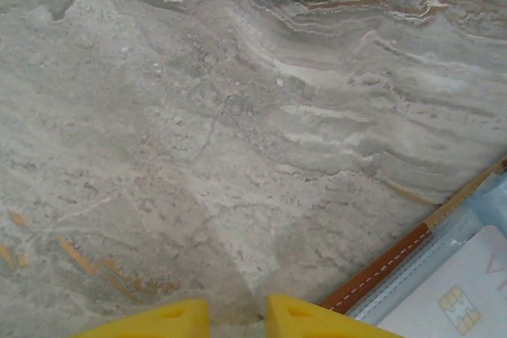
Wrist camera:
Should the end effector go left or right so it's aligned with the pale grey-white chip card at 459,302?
right

